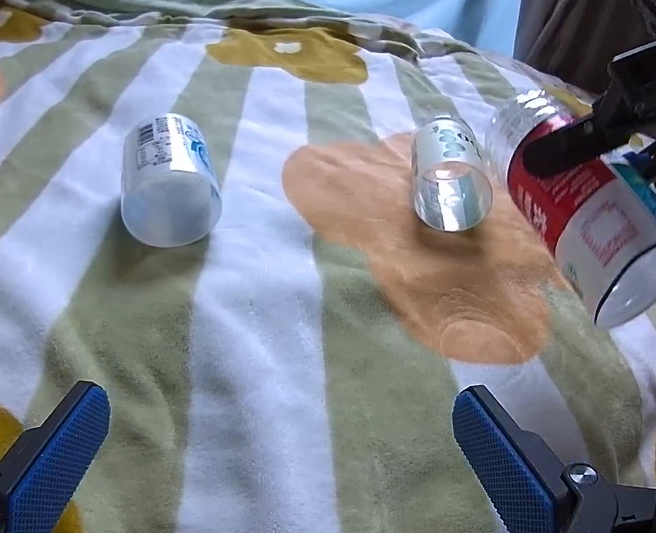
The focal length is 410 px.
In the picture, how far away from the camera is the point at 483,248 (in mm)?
295

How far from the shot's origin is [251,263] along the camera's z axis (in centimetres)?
23.2

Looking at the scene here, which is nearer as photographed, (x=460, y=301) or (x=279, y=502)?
(x=279, y=502)

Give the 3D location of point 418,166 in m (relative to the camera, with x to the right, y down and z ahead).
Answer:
(0.070, -0.076, 0.302)

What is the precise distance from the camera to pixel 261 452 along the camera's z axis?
0.154 meters

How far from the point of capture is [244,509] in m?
0.136

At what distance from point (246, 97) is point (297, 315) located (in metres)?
0.308

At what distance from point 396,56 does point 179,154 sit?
52.3 centimetres

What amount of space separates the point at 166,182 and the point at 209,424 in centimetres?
13.2

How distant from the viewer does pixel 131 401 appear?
15.6 centimetres

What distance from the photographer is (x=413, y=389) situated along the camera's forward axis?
195 mm

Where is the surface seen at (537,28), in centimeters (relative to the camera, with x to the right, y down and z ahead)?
(63.4, -68.6, 94.0)

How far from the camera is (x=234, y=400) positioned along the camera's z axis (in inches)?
6.57

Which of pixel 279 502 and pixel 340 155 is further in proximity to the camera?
pixel 340 155

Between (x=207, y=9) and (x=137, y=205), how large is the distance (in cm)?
60.0

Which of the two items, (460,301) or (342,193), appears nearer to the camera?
(460,301)

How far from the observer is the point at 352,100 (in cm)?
46.4
